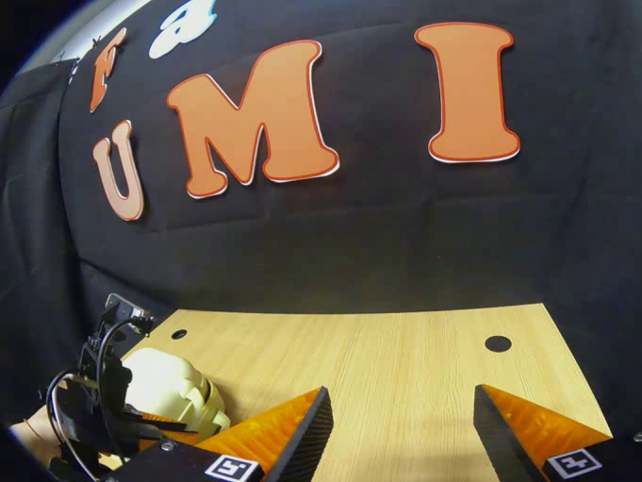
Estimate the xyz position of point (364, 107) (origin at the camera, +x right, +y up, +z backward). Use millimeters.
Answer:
(61, 262, -472)

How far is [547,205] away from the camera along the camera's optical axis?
44.9cm

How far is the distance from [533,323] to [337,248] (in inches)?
18.06

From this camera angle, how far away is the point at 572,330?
495 millimetres

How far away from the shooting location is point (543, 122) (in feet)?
1.258

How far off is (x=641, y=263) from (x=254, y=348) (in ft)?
2.949

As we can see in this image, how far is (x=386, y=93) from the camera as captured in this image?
450 millimetres

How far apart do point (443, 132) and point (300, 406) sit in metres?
0.495

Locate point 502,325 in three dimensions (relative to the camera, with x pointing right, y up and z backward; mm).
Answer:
(373, -201, -523)

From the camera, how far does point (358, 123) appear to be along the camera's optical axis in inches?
19.22

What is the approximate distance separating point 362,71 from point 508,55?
25.6 cm

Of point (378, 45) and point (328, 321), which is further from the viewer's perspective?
point (328, 321)

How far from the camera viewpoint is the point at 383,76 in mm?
436

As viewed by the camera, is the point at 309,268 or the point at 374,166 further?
the point at 309,268

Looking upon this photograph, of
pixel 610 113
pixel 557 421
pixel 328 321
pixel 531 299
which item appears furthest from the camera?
pixel 328 321

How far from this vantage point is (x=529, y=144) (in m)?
0.412

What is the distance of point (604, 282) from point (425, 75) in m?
0.599

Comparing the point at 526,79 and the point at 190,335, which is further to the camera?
the point at 190,335

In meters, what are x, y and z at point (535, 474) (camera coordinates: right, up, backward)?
(0.059, -0.081, -0.046)

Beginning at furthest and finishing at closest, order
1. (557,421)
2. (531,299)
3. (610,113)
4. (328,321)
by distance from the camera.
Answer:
(328,321) > (531,299) > (610,113) > (557,421)

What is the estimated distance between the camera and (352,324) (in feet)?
2.206

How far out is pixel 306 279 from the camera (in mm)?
691

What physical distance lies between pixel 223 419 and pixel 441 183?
60.2 cm
